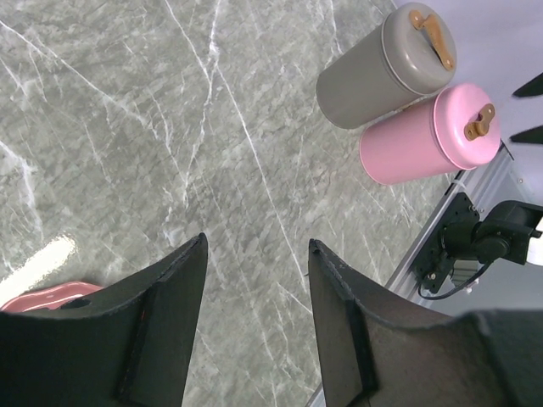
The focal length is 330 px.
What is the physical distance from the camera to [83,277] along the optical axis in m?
0.348

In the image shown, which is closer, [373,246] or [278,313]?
[278,313]

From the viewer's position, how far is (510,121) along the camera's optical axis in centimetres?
67.0

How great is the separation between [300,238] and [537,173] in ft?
1.959

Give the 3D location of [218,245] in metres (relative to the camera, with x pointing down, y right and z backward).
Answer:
(0.050, -0.065, -0.415)

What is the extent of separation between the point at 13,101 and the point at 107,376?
385 millimetres

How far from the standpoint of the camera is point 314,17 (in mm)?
523

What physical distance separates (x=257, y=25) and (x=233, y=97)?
0.121 m

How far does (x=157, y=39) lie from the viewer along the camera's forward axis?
1.343ft

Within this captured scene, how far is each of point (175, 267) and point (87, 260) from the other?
29.9 cm

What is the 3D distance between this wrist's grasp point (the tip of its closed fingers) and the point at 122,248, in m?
0.271

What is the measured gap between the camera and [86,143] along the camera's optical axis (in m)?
0.363

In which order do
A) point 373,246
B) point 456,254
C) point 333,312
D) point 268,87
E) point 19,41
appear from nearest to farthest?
point 333,312 → point 19,41 → point 268,87 → point 373,246 → point 456,254

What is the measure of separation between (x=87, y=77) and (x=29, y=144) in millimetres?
97

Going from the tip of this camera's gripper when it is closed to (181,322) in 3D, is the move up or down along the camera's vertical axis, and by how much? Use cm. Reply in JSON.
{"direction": "down", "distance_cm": 2.1}

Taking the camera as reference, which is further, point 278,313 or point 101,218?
point 278,313

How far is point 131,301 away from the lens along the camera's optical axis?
77 millimetres

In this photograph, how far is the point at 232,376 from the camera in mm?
405

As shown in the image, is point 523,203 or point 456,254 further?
point 456,254

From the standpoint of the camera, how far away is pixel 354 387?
0.071 m

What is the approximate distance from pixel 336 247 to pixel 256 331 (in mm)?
166

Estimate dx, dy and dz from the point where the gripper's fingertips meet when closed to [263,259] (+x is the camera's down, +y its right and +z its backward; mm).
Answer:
(53, -3, -290)

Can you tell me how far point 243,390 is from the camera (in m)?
0.409

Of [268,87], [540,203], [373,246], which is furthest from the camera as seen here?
[540,203]

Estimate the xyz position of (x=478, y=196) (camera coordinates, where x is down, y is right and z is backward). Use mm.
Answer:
(-19, 413, -652)

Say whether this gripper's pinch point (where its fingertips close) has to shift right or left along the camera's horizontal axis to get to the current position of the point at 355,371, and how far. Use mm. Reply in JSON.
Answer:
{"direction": "right", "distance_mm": 23}

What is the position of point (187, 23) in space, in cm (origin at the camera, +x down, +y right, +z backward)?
(-23.8, -10.7, -42.9)
